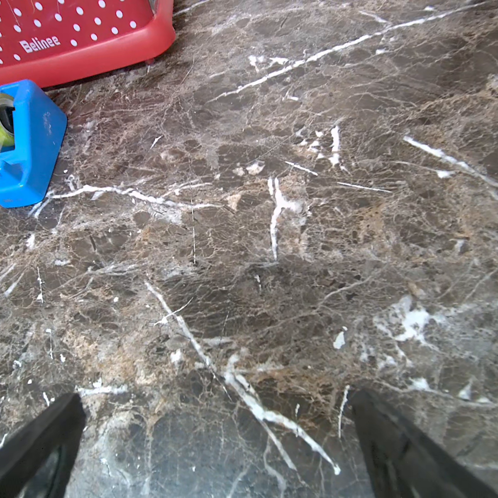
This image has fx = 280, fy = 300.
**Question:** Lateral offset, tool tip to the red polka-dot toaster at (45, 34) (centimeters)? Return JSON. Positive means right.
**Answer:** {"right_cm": -18.7}

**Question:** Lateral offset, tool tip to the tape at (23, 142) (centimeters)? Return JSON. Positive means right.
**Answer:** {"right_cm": -19.4}

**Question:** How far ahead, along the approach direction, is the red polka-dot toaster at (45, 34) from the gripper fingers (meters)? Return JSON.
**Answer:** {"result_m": 0.293}

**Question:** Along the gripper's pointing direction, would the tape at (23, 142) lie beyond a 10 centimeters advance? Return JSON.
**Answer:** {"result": true}

